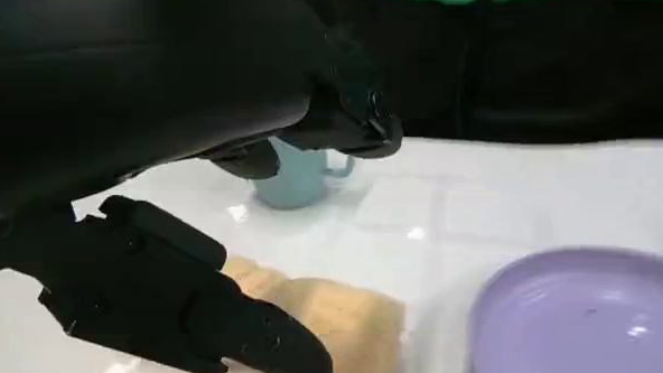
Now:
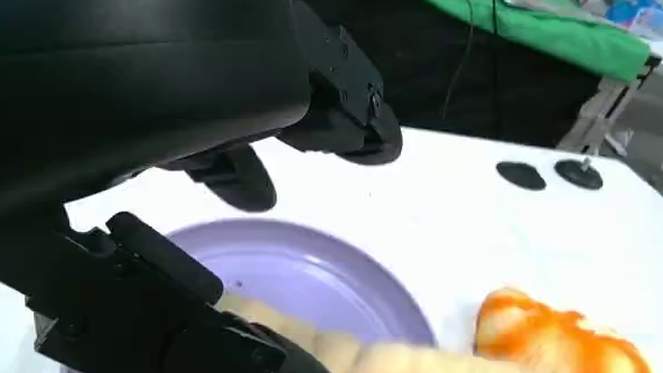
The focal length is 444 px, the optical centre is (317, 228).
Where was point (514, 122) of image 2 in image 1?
out of view
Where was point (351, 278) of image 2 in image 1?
out of view
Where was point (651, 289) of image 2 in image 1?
out of view
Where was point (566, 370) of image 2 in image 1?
out of view
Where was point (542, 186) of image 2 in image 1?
out of view
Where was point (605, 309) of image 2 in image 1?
out of view
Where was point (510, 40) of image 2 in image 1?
out of view
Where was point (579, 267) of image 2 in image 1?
out of view
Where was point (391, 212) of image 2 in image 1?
out of view
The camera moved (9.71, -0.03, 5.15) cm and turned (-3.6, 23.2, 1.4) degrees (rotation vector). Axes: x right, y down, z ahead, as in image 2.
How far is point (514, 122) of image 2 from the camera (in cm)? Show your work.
Same point in image 1: out of view, so can't triangulate
Estimated depth ≈ 81.6 cm
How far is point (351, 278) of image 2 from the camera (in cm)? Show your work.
Same point in image 1: out of view, so can't triangulate
Estimated depth ≈ 30.0 cm
